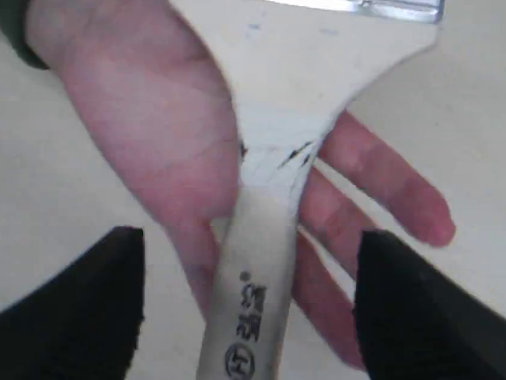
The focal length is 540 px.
Q1. The paintbrush near (277,97) is the target. How far do I shift sideways and vertically to align?
A1. Approximately 0.007 m to the right and 0.030 m up.

Q2. After going 0.06 m forward, am I still short of the paintbrush near (277,97)? Return a boolean.
A2. False

